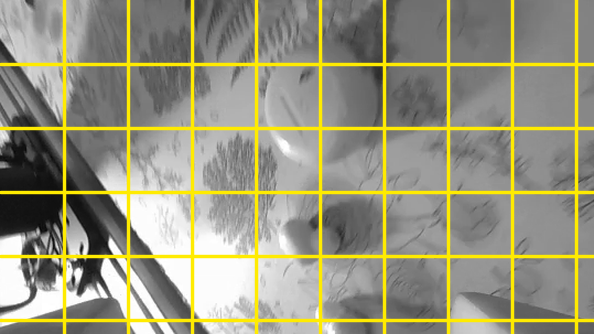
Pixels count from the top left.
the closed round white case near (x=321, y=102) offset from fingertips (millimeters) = right by 14 / up by 21 / forward by 84
